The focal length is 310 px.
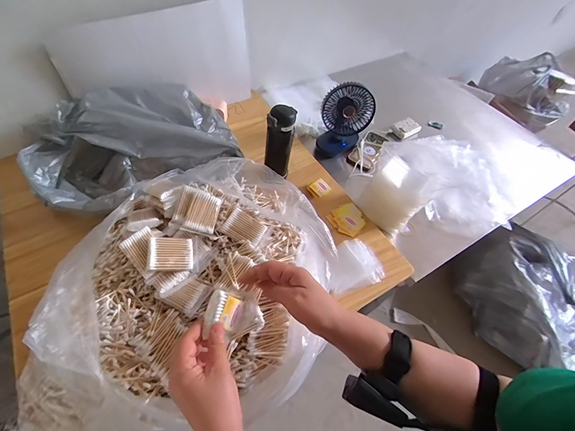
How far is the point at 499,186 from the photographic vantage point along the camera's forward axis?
4.973 feet

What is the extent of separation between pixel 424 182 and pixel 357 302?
0.970 feet

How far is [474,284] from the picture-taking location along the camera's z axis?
1210 millimetres

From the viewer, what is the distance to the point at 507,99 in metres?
1.722

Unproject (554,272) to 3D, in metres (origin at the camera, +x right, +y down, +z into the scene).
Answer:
(0.889, 0.186, 1.118)

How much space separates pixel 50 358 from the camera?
33.8 centimetres

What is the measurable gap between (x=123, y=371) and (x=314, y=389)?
2.712ft

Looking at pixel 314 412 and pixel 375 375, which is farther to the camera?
pixel 314 412

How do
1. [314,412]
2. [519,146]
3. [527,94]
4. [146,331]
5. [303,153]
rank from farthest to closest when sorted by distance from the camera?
[527,94] → [519,146] → [314,412] → [303,153] → [146,331]

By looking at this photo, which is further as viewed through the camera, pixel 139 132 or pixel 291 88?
pixel 291 88

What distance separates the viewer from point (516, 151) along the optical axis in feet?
4.332

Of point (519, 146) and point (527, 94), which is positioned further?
point (527, 94)

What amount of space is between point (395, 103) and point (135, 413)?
5.366 feet

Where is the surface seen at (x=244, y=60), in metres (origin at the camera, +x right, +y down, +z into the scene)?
(-0.138, -0.488, 0.930)

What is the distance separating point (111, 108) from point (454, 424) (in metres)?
0.811

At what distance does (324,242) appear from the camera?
1.716ft

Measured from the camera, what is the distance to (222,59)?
0.874 meters

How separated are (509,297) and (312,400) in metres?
0.749

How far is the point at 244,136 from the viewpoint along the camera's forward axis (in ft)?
3.256

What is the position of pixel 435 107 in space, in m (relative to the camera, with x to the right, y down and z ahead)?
(0.675, -0.500, 1.449)

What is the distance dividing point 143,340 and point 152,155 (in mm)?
431

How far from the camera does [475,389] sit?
15.20 inches

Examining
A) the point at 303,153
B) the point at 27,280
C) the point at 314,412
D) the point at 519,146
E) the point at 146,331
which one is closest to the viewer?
the point at 146,331
